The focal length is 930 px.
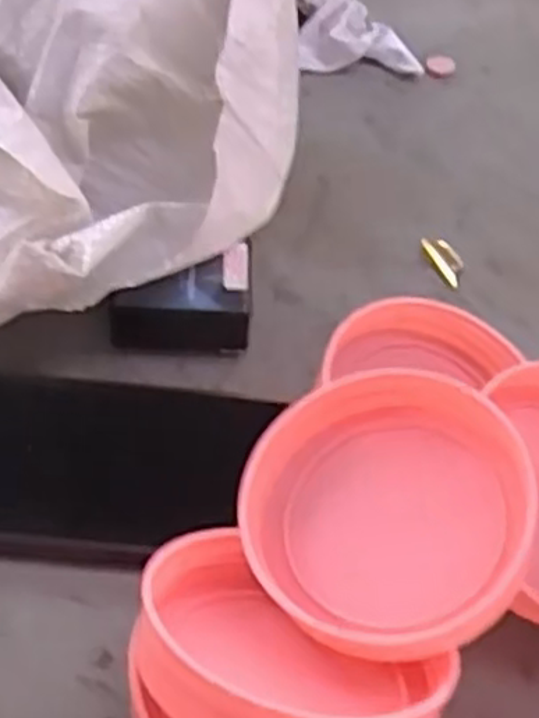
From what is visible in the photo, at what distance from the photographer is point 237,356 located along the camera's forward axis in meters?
0.43

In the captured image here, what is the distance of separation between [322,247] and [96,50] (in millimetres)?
154

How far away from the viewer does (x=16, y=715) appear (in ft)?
1.05

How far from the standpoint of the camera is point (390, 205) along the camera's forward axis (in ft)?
1.65

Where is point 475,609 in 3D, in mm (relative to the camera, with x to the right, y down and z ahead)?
(65, 78, 298)

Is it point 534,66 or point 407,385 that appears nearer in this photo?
point 407,385

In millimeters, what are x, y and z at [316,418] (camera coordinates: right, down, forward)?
(18, 22, 350)

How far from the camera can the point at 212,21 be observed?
554 mm

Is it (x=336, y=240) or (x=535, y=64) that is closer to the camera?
(x=336, y=240)

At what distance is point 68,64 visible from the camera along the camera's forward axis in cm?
46.2

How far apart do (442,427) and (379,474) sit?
28 millimetres

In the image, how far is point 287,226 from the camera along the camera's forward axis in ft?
1.56

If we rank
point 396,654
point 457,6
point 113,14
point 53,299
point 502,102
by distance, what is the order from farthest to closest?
point 457,6 → point 502,102 → point 113,14 → point 53,299 → point 396,654

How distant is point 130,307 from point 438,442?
0.491 feet

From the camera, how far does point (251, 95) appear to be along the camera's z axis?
47.3 cm

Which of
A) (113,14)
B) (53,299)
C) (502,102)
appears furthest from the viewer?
(502,102)

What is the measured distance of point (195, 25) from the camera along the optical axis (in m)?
0.54

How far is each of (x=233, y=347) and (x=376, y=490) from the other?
11.8 cm

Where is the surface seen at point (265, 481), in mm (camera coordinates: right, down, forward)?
(-1, 44, 340)

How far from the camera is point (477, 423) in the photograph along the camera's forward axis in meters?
0.33

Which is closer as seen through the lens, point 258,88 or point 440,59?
point 258,88

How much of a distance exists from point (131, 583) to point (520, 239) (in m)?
0.27

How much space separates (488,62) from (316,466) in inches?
14.47
